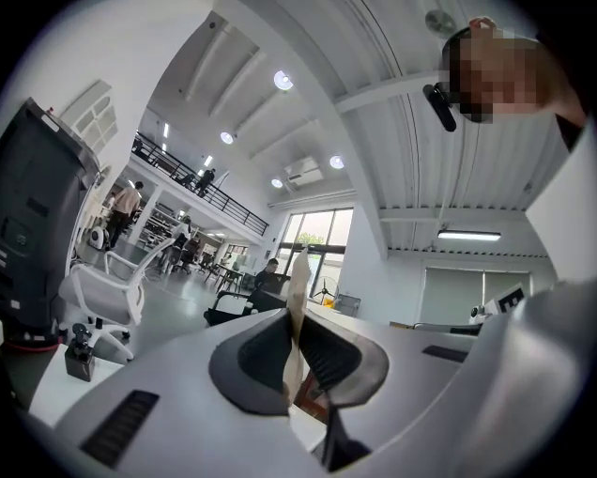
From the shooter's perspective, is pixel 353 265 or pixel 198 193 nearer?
pixel 353 265

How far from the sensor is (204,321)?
4.971 feet

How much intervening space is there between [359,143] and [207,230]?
21.791 ft

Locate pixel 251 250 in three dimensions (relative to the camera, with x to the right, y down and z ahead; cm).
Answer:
(-232.9, 55.6, 673.5)

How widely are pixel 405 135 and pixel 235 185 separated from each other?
6.40 metres

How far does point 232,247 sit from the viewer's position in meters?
6.56

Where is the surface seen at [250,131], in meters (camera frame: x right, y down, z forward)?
(-1.906, -4.293, 4.694)

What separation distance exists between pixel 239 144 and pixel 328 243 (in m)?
5.66

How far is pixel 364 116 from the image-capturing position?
1.08m

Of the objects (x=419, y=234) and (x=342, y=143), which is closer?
(x=342, y=143)

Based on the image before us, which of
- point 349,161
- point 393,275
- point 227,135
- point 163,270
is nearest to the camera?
point 349,161

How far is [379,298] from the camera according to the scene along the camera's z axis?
3299 millimetres

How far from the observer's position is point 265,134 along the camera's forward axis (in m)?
4.77

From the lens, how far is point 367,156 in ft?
4.95

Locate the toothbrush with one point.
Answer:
(298, 299)

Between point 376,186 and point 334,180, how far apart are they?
155.97 inches

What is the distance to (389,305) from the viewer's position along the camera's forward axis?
10.142 ft

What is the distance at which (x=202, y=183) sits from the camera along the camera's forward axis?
184.24 inches
